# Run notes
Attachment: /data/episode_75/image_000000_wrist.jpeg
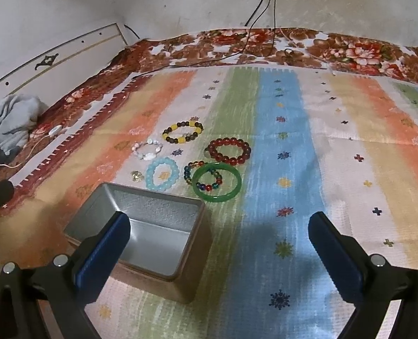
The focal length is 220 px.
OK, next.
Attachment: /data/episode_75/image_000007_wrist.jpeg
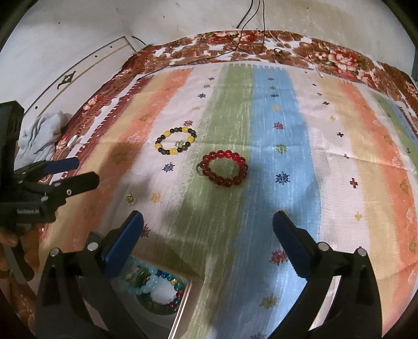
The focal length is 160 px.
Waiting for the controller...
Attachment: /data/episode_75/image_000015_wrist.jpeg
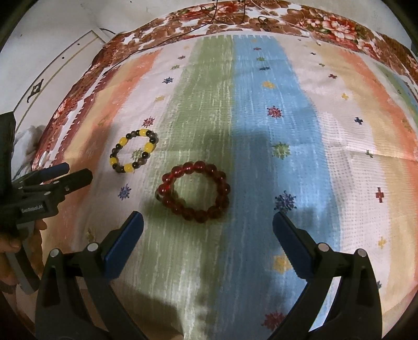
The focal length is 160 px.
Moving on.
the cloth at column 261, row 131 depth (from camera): 18 centimeters
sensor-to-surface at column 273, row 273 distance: 11 centimeters
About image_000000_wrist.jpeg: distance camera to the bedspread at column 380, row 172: 28 centimeters
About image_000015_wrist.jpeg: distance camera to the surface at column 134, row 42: 51 centimeters
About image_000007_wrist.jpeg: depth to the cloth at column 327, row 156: 23 centimeters
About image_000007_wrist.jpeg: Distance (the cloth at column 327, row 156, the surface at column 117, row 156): 43 centimeters
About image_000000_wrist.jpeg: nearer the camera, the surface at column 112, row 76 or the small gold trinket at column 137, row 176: the small gold trinket at column 137, row 176
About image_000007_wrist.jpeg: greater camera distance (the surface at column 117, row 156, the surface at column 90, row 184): the surface at column 117, row 156
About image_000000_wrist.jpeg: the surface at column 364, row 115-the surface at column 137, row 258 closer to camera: the surface at column 137, row 258
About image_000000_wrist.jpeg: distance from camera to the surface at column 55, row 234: 27 centimeters
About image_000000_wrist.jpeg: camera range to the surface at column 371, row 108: 42 centimeters
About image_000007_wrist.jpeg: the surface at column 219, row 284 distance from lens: 16 centimeters
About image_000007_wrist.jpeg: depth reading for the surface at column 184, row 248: 19 centimeters
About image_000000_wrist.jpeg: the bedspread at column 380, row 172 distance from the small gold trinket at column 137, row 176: 42 centimeters
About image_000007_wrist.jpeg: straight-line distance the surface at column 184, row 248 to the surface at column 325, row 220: 20 centimeters
